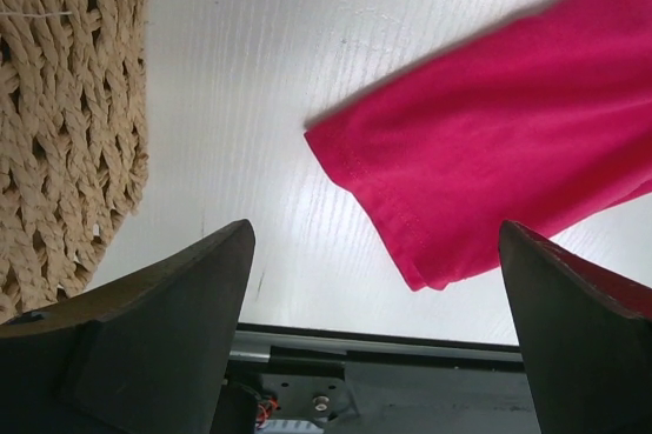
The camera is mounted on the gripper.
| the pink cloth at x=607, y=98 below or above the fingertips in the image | Above. |
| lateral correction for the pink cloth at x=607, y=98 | Right. |
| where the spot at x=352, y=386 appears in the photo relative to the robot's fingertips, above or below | Below. |
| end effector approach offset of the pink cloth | 9.1 centimetres. |
